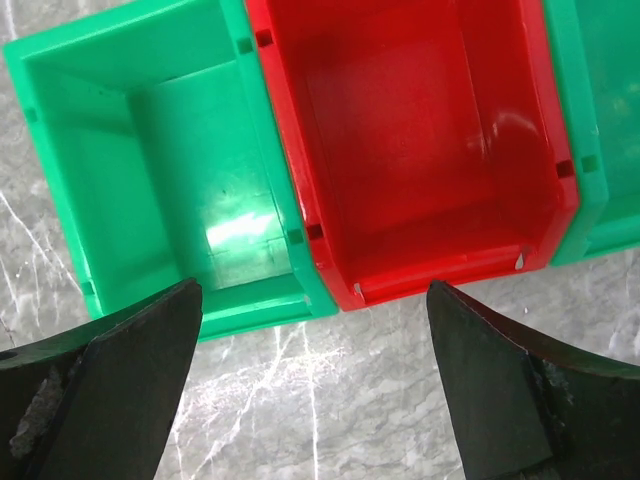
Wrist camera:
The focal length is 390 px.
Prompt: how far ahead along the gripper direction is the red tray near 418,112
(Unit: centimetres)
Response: About 13.6 cm, forward only.

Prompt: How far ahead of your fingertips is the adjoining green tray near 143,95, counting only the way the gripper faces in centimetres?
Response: 15.8 cm ahead.

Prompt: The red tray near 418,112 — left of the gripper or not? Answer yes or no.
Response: no

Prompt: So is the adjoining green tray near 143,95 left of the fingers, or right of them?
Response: The adjoining green tray near 143,95? left.

